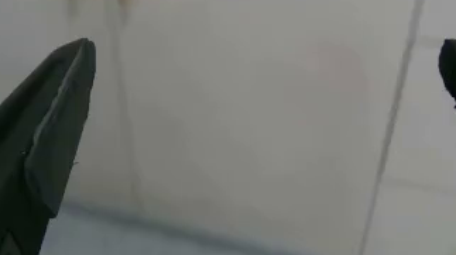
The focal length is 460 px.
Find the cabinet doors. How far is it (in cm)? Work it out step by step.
Position in the image: (253, 21)
Edges: (122, 44), (400, 54)
Size in the image = sqrt((400 - 122)^2 + (54 - 44)^2) = 278 px
Real size: about 40.9 cm
Distance = focal length * real size / size in the image = 460 * 40.9 / 278 = 67.7 cm
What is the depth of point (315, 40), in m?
0.635
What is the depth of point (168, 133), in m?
0.806
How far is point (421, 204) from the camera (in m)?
0.753
